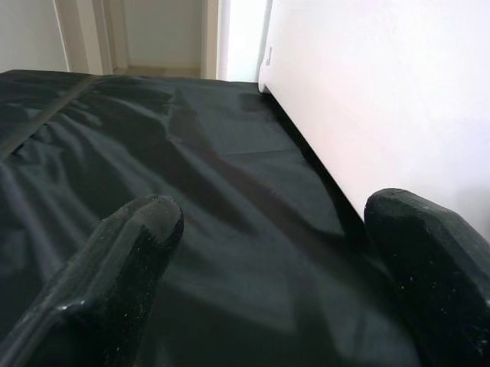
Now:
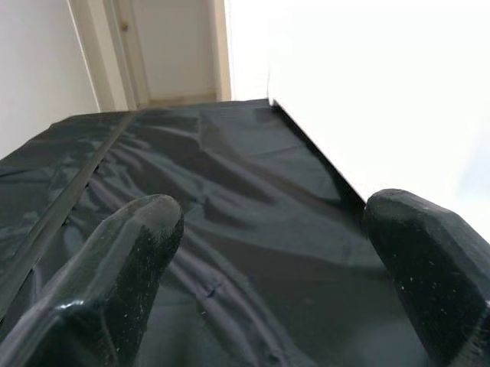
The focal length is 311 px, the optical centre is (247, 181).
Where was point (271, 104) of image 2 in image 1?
[261, 90]
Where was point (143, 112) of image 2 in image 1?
[106, 79]
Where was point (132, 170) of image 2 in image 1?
[69, 156]
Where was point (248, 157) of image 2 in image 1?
[226, 157]
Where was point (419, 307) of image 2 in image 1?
on the gripper
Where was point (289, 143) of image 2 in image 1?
[278, 143]
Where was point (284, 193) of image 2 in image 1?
[269, 219]
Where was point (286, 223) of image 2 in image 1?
[270, 273]
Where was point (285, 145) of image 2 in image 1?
[274, 146]
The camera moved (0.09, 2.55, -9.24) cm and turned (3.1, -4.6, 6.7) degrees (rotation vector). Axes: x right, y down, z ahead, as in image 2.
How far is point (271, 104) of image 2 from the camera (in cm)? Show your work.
Same point in image 1: (261, 90)
Lens distortion: small
Without the rotation = (261, 90) rotated by (-3.1, 4.6, -6.7) degrees = (276, 105)
Parallax in x = 276 - 271 = 5 px, too small to triangulate
Estimated depth ~ 64.2 cm
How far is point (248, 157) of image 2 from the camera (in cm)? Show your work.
Same point in image 1: (226, 157)
Lens distortion: small
Without the rotation = (226, 157) rotated by (-3.1, 4.6, -6.7) degrees = (249, 175)
Parallax in y = 175 - 157 = 18 px
Pixels from centre = 175 - 181 = -6 px
Depth = (focal length * move down - pixels from centre * move ahead) / parallax = (311 * 2.55 - (-6) * (-9.24)) / 18 = (793.05 - 55.44) / 18 = 737.61 / 18 = 41.0 cm
